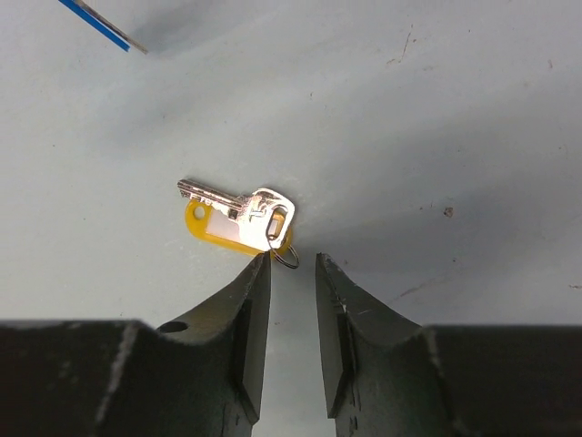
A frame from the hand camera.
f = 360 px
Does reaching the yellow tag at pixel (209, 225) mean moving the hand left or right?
left

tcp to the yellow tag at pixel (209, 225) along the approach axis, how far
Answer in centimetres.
1.7

